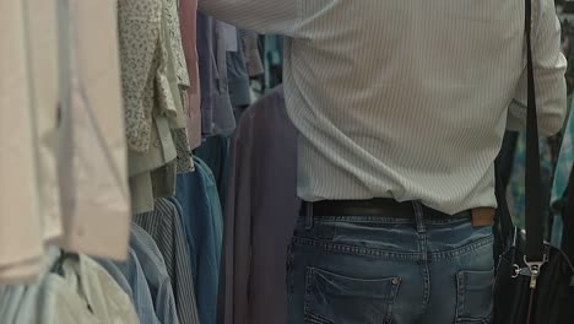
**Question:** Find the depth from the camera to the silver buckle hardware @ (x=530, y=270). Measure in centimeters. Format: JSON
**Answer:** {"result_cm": 233.2}

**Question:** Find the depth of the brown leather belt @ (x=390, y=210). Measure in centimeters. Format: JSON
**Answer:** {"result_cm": 222.5}

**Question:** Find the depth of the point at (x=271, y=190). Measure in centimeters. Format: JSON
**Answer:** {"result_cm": 279.8}

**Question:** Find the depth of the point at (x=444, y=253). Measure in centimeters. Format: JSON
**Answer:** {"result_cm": 223.4}

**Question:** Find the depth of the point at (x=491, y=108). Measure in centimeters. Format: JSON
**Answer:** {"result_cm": 227.0}

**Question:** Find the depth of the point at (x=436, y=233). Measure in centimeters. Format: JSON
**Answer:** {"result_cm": 223.8}

